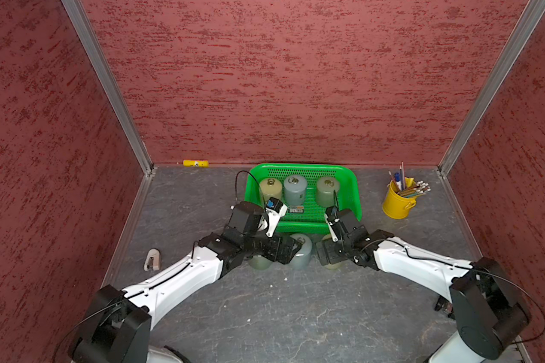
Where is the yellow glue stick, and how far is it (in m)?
(198, 163), 1.247 m
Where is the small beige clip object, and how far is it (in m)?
(153, 256), 0.960 m
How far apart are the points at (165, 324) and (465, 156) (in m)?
1.150
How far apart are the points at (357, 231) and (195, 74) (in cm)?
68.4
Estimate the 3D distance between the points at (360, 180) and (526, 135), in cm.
51.5
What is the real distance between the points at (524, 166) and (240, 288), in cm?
87.9
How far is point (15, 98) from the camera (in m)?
0.651
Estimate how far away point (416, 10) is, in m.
0.824
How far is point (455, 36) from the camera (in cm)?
88.0
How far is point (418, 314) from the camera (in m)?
0.877
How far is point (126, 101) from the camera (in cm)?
104.0
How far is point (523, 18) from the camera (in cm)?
83.3
